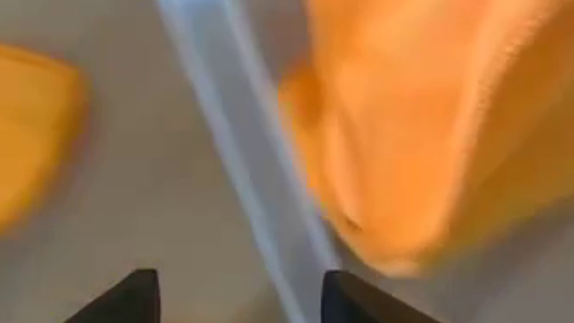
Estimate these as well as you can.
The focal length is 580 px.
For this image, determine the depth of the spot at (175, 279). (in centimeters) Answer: 25.6
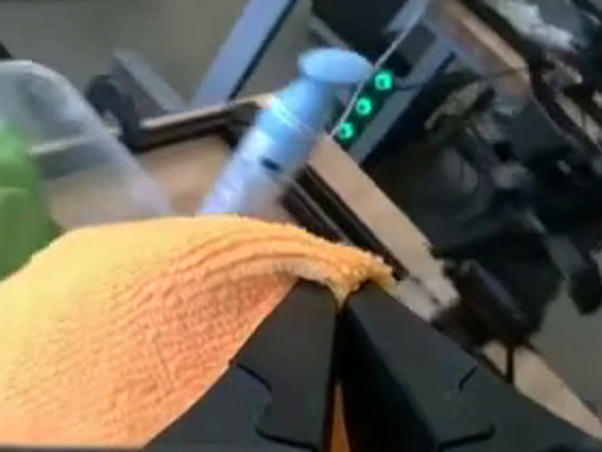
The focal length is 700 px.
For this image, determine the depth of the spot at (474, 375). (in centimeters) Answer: 7.4
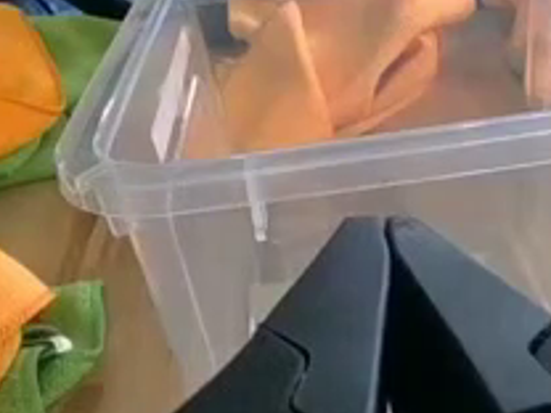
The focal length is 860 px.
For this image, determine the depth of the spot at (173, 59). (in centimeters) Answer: 32.6
